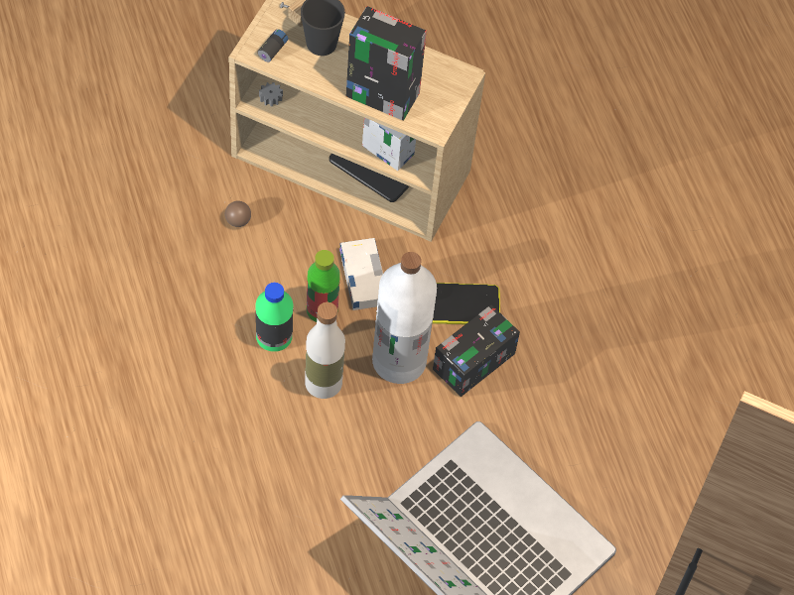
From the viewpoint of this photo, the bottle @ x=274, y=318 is 3.2 m away.
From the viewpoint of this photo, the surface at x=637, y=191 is 3.5 m away.
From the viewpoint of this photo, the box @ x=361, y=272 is 3.3 m away.
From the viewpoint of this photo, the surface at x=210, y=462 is 3.2 m away.
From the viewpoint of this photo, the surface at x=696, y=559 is 2.6 m away.
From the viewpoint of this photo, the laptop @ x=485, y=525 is 3.1 m away.
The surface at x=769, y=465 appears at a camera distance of 2.4 m.
